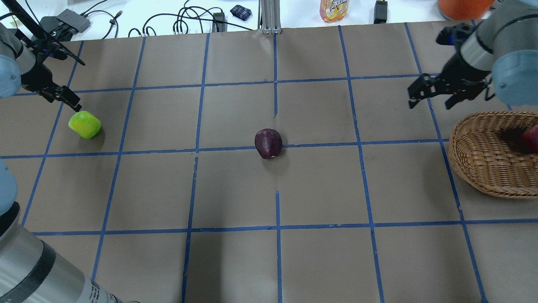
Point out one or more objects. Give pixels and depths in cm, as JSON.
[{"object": "orange round container", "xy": [451, 9], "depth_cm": 111.3}, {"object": "orange drink bottle", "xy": [330, 11], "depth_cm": 114.1}, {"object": "aluminium frame post", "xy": [271, 23], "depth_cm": 102.3}, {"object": "dark blue checkered pouch", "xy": [239, 11], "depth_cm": 120.8}, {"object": "wicker basket", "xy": [486, 160], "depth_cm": 80.9}]
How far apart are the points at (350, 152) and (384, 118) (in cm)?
16.2
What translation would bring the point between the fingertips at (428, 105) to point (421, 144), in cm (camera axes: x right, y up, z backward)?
6.6, -9.0, -15.8
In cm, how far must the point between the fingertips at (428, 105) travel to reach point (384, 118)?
20.3
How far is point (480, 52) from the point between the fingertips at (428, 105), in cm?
20.8
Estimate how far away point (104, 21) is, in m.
1.266
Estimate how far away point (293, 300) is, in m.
0.713
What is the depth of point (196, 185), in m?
0.850
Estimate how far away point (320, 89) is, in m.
0.956
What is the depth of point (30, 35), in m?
1.211
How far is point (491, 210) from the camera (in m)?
0.774
